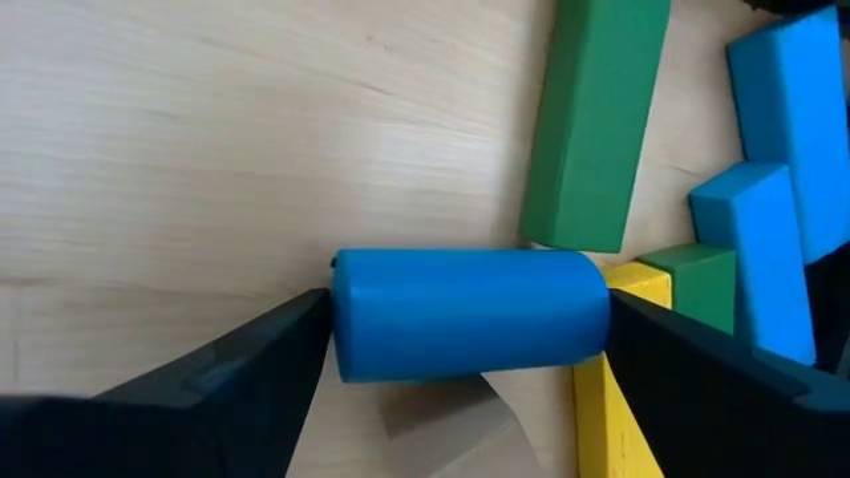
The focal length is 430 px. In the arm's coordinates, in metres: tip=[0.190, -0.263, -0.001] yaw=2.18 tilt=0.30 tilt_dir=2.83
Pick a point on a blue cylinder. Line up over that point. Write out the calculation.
Blue cylinder: at (468, 315)
Where the gripper would land: (464, 308)
Gap right in the image ~ -0.005 m
Gap up in the image ~ 0.005 m
Image right, in the arm's axes = (cos(yaw), sin(yaw)) = (cos(2.18), sin(2.18)) = (-0.572, 0.820)
Image up, in the arm's axes = (-sin(yaw), cos(yaw)) = (-0.820, -0.572)
Move = gap right * image right + gap up * image up = -0.005 * (-0.572, 0.820) + 0.005 * (-0.820, -0.572) = (-0.001, -0.007) m
Target = tip + move = (0.190, -0.263) + (-0.001, -0.007) = (0.189, -0.270) m
Distance to move = sqrt((-0.001)**2 + (-0.007)**2) = 0.007 m
Lined up before moving (within 0.02 m)? 0.007 < 0.02, so yes
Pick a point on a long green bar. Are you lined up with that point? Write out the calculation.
Long green bar: at (594, 120)
Where the gripper would land: (464, 308)
Gap right in the image ~ 0.031 m
Gap up in the image ~ 0.046 m
Image right, in the arm's axes = (cos(yaw), sin(yaw)) = (cos(2.18), sin(2.18)) = (-0.572, 0.820)
Image up, in the arm's axes = (-sin(yaw), cos(yaw)) = (-0.820, -0.572)
Move = gap right * image right + gap up * image up = 0.031 * (-0.572, 0.820) + 0.046 * (-0.820, -0.572) = (-0.055, -0.001) m
Target = tip + move = (0.190, -0.263) + (-0.055, -0.001) = (0.135, -0.264) m
Distance to move = sqrt((-0.055)**2 + (-0.001)**2) = 0.055 m
Lined up (within 0.02 m)? 0.055 >= 0.02, so no
